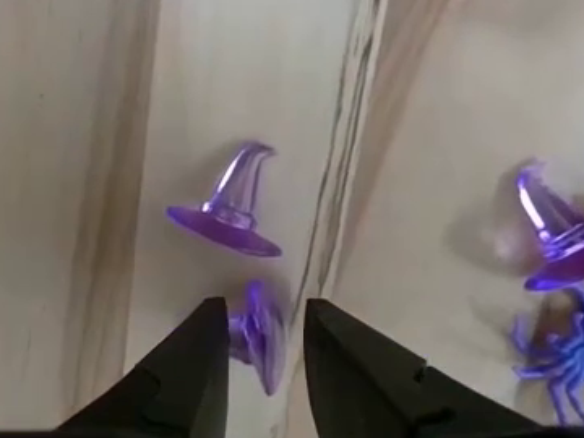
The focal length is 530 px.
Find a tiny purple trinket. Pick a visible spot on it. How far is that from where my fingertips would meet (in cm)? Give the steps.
Where the fingertips would meet: at (273, 319), depth ≈ 10.9 cm
Tiny purple trinket: at (257, 325), depth ≈ 11.4 cm
Ahead = object depth − fingertip depth = 11.4 − 10.9 = 0.5 cm
Right of the fingertips ≈ -0.3 cm
Down from the fingertips ≈ 0.2 cm
Total distance = √(ahead² + right² + down²) = √(0.5² + (-0.3)² + 0.2²) = 0.6 cm
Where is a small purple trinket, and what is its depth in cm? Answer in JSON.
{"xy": [221, 219], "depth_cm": 11.1}
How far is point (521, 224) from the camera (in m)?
0.11
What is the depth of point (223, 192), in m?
0.11
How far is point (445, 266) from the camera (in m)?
0.11
